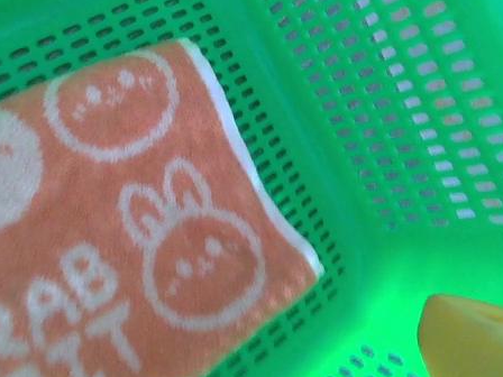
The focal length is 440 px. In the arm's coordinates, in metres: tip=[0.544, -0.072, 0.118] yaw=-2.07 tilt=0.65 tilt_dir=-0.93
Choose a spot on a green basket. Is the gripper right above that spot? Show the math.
Green basket: pixel (362, 18)
Where the gripper would land: (138, 270)
Gap right in the picture: about 0.081 m
Gap up in the picture: about 0.096 m
Picture right, in the arm's axes = (cos(yaw), sin(yaw)) = (cos(-2.07), sin(-2.07)) = (-0.479, -0.878)
Picture up, in the arm's axes = (-sin(yaw), cos(yaw)) = (0.878, -0.479)
Move = gap right * picture right + gap up * picture up = 0.081 * (-0.479, -0.878) + 0.096 * (0.878, -0.479) = (0.045, -0.117) m
Goal = tip + move = (0.544, -0.072) + (0.045, -0.117) = (0.589, -0.189) m
Distance to move = sqrt(0.045^2 + (-0.117)^2) = 0.125 m
Lined up (within 0.02 m)? 0.125 >= 0.02, so no
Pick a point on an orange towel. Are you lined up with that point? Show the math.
Orange towel: pixel (97, 209)
Where the gripper would land: (138, 270)
Gap right in the picture: about -0.016 m
Gap up in the picture: about 0.023 m
Picture right, in the arm's axes = (cos(yaw), sin(yaw)) = (cos(-2.07), sin(-2.07)) = (-0.479, -0.878)
Picture up, in the arm's axes = (-sin(yaw), cos(yaw)) = (0.878, -0.479)
Move = gap right * picture right + gap up * picture up = -0.016 * (-0.479, -0.878) + 0.023 * (0.878, -0.479) = (0.028, 0.003) m
Goal = tip + move = (0.544, -0.072) + (0.028, 0.003) = (0.572, -0.069) m
Distance to move = sqrt(0.028^2 + 0.003^2) = 0.028 m
Lined up (within 0.02 m)? 0.028 >= 0.02, so no
